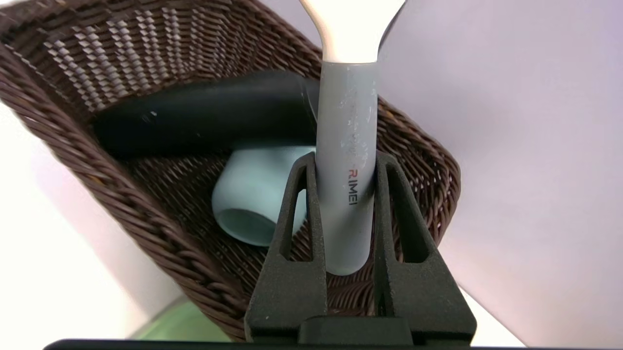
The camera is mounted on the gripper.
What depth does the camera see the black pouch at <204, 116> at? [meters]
Roughly 0.21 meters.
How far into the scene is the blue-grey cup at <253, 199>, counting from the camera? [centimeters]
Close to 20 centimeters.
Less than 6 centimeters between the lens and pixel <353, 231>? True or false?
False.
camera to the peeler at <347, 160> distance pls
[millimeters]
110 millimeters.
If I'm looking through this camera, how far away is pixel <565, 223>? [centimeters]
Its depth is about 22 centimeters.
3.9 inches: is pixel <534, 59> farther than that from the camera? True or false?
True.
